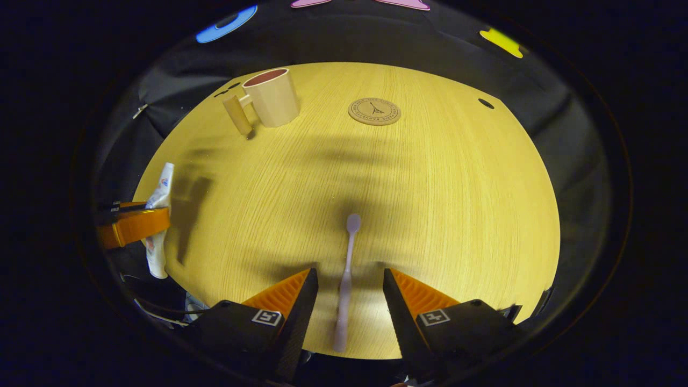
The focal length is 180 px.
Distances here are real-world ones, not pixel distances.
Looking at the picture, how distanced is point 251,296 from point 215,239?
9.7 cm

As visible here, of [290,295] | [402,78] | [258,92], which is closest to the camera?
[290,295]

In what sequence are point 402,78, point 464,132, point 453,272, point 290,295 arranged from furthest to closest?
1. point 402,78
2. point 464,132
3. point 453,272
4. point 290,295

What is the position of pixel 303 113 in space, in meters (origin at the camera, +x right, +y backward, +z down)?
(-0.074, -0.270, -0.174)

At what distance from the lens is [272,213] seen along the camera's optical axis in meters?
0.19

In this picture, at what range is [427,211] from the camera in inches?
7.06

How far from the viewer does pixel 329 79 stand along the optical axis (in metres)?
0.33

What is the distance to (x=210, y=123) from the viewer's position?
11.89 inches

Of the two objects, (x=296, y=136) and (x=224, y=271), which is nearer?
(x=224, y=271)

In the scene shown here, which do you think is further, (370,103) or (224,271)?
(370,103)

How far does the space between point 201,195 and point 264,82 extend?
0.22 m

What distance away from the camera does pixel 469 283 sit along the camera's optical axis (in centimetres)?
13.6

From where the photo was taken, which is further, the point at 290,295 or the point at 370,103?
the point at 370,103

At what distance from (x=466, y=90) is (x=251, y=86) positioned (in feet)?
1.81

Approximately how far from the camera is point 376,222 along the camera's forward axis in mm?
178

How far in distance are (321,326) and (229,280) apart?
0.12 metres

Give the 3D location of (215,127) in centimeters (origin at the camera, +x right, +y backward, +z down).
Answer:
(-31.1, -29.3, -19.3)

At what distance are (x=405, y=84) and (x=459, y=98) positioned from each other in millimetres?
148

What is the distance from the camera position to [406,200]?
18.7 cm

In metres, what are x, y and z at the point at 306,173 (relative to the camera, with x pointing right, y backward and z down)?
(-0.049, -0.210, -0.035)

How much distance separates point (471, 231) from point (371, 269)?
0.424ft

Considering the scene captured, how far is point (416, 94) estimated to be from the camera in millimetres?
288

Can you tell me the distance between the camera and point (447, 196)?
185mm
